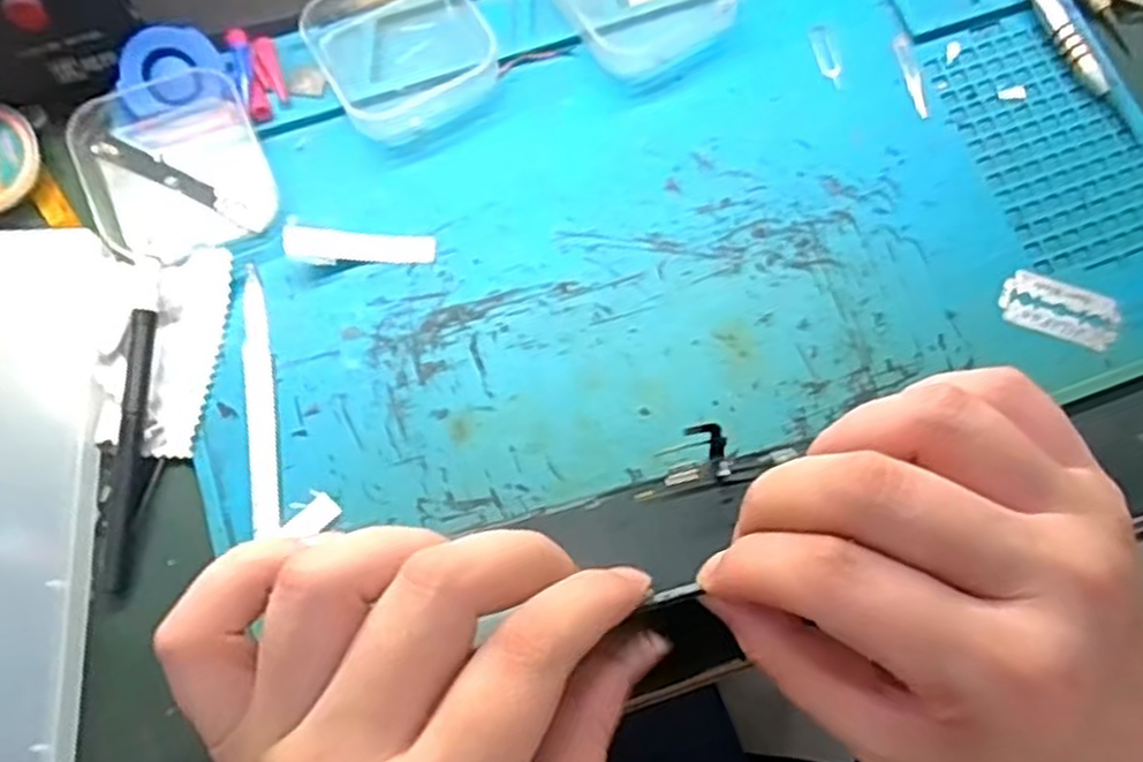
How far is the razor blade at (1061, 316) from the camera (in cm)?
31.1
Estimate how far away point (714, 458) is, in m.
0.279
